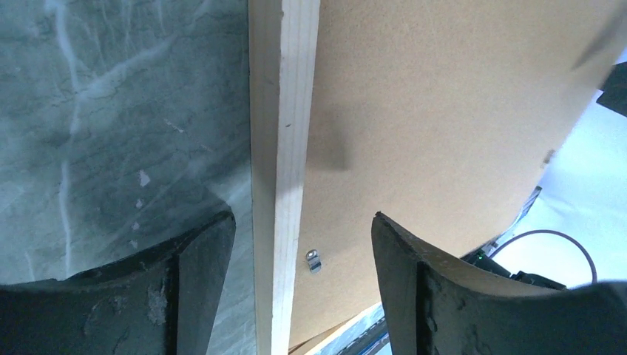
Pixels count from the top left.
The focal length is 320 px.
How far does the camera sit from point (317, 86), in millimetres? about 131 millimeters
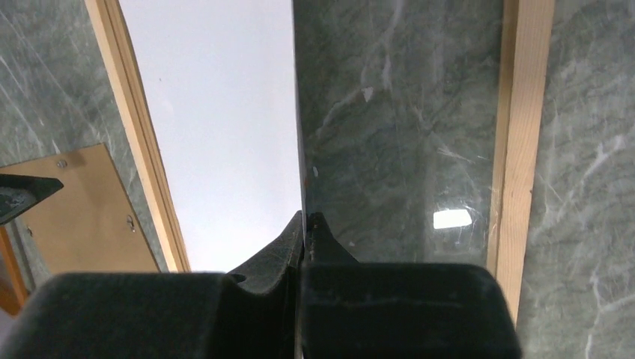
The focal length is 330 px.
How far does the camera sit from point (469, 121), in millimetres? about 201 millimeters
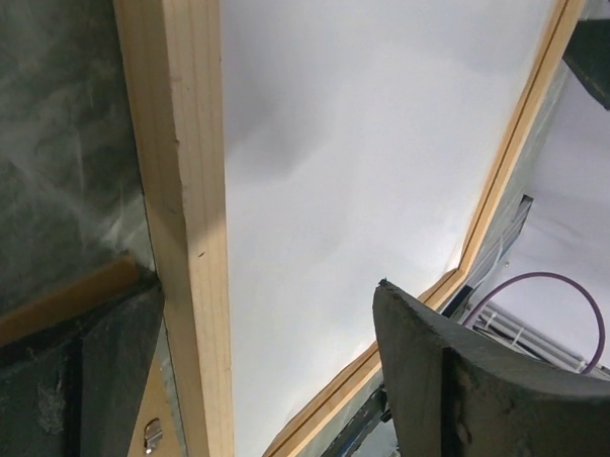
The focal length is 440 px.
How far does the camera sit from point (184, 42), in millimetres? about 96 millimeters
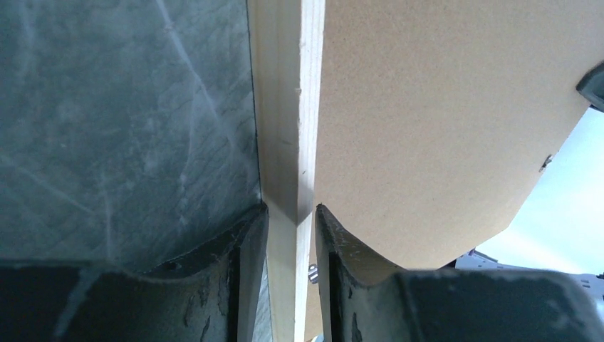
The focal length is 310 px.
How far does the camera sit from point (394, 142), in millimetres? about 175 millimeters
